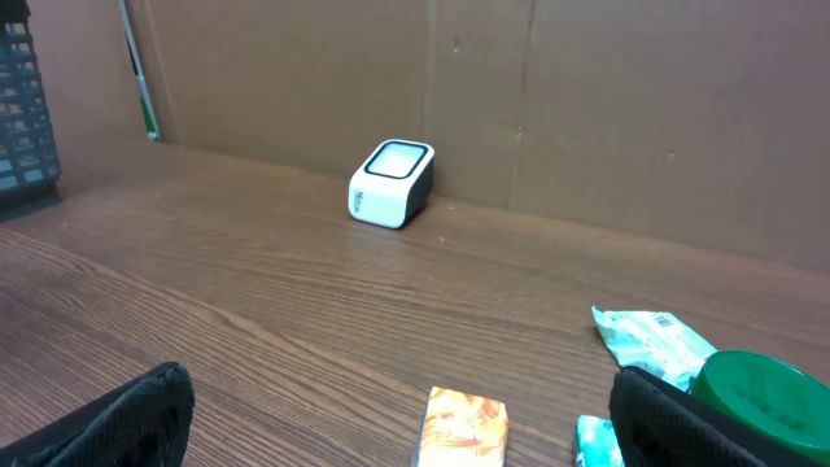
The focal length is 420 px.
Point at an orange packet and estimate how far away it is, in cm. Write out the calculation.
Location: (464, 420)
Edges: (423, 425), (504, 443)
Apparent size = sqrt((504 - 423)^2 + (443 - 425)^2) = 83 px
Real size: about 5.1 cm
Depth = focal length * real size / apparent size = 420 * 5.1 / 83 = 25.8 cm
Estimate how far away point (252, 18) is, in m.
0.733
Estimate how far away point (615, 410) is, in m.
0.094
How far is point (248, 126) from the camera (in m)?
0.841
